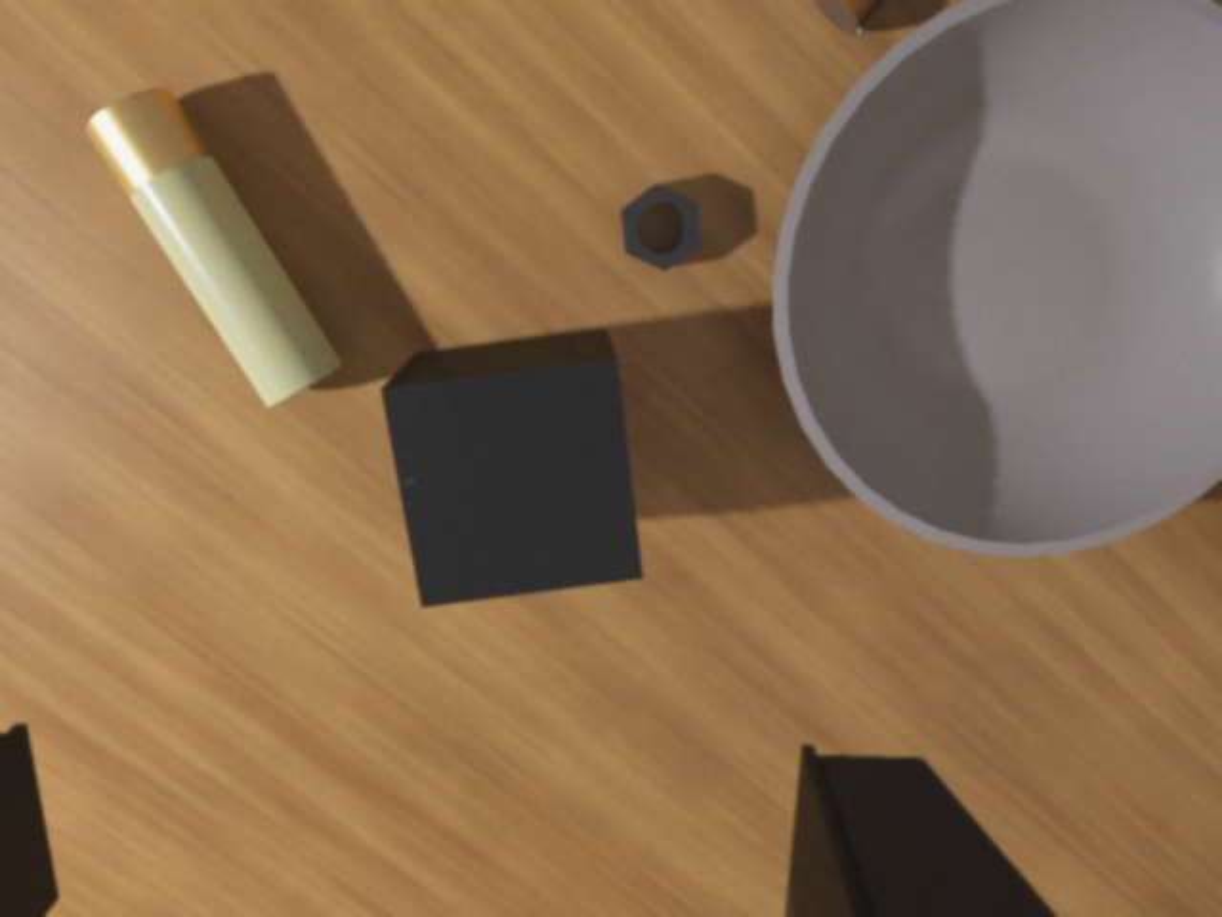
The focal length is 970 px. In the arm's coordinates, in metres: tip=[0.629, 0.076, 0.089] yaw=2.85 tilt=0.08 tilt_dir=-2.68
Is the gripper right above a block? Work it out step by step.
Block: pixel (514, 467)
Where the gripper would land: (499, 470)
Gap right in the picture ≈ 0.003 m
Gap up in the picture ≈ 0.001 m
Picture right, in the arm's axes = (cos(yaw), sin(yaw)) = (cos(2.85), sin(2.85)) = (-0.958, 0.287)
Picture up, in the arm's axes = (-sin(yaw), cos(yaw)) = (-0.287, -0.958)
Move = gap right × picture right + gap up × picture up = 0.003 × (-0.958, 0.287) + 0.001 × (-0.287, -0.958) = (-0.003, 0.000) m
Target = tip + move = (0.629, 0.076) + (-0.003, 0.000) = (0.626, 0.076) m
Length of the move = √((-0.003)² + 0.000²) = 0.003 m
Lined up (within 0.02 m)? 0.003 < 0.02, so yes
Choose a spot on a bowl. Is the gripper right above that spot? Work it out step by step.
Bowl: pixel (1016, 274)
Where the gripper would land: (499, 470)
Gap right in the picture ≈ 0.114 m
Gap up in the picture ≈ 0.036 m
Picture right, in the arm's axes = (cos(yaw), sin(yaw)) = (cos(2.85), sin(2.85)) = (-0.958, 0.287)
Picture up, in the arm's axes = (-sin(yaw), cos(yaw)) = (-0.287, -0.958)
Move = gap right × picture right + gap up × picture up = 0.114 × (-0.958, 0.287) + 0.036 × (-0.287, -0.958) = (-0.120, -0.002) m
Target = tip + move = (0.629, 0.076) + (-0.120, -0.002) = (0.509, 0.074) m
Length of the move = √((-0.120)² + (-0.002)²) = 0.120 m
Lined up (within 0.02 m)? 0.120 ≥ 0.02, so no
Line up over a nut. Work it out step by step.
Nut: pixel (688, 228)
Where the gripper would land: (499, 470)
Gap right in the picture ≈ 0.039 m
Gap up in the picture ≈ 0.045 m
Picture right, in the arm's axes = (cos(yaw), sin(yaw)) = (cos(2.85), sin(2.85)) = (-0.958, 0.287)
Picture up, in the arm's axes = (-sin(yaw), cos(yaw)) = (-0.287, -0.958)
Move = gap right × picture right + gap up × picture up = 0.039 × (-0.958, 0.287) + 0.045 × (-0.287, -0.958) = (-0.050, -0.032) m
Target = tip + move = (0.629, 0.076) + (-0.050, -0.032) = (0.579, 0.044) m
Length of the move = √((-0.050)² + (-0.032)²) = 0.059 m
Lined up already (within 0.02 m)? 0.059 ≥ 0.02, so no
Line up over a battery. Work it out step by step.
Battery: pixel (212, 243)
Where the gripper would land: (499, 470)
Gap right in the picture ≈ -0.059 m
Gap up in the picture ≈ 0.040 m
Picture right, in the arm's axes = (cos(yaw), sin(yaw)) = (cos(2.85), sin(2.85)) = (-0.958, 0.287)
Picture up, in the arm's axes = (-sin(yaw), cos(yaw)) = (-0.287, -0.958)
Move = gap right × picture right + gap up × picture up = -0.059 × (-0.958, 0.287) + 0.040 × (-0.287, -0.958) = (0.045, -0.055) m
Target = tip + move = (0.629, 0.076) + (0.045, -0.055) = (0.674, 0.021) m
Length of the move = √(0.045² + (-0.055)²) = 0.071 m
Lined up already (within 0.02 m)? 0.071 ≥ 0.02, so no
